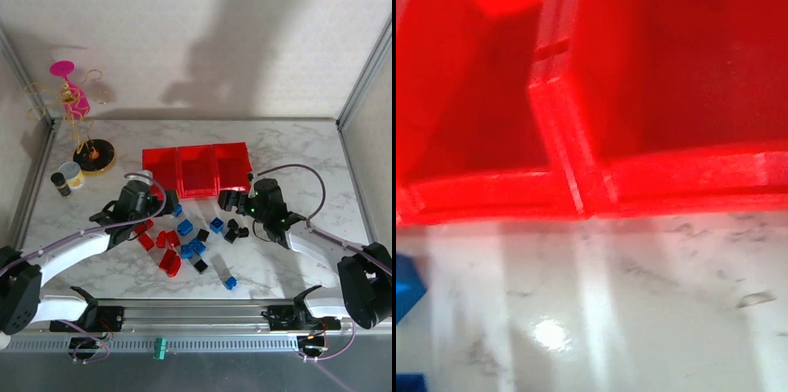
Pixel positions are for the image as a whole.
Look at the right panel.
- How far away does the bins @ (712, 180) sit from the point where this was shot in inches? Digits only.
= 6.5
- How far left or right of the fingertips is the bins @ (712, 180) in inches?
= 1.9 right
